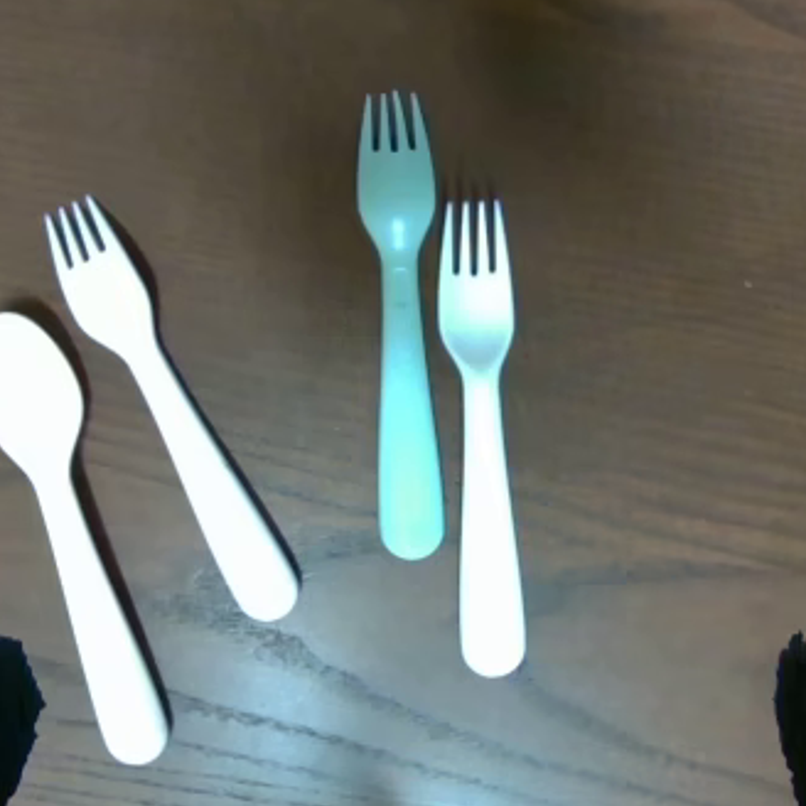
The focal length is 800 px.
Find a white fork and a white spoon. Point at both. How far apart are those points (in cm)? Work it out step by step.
White fork: pixel (99, 276), depth ~ 26.9 cm
White spoon: pixel (33, 401), depth ~ 27.1 cm
Difference across the image ~ 4.8 cm
Depth difference = 27.1 - 26.9 = 0.2 cm
Straight-line distance = sqrt(difference across the image**2 + depth difference**2) = sqrt(4.8**2 + 0.2**2) = 4.8 cm
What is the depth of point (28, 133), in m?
0.275
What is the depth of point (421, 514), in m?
0.276
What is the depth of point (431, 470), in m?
0.276
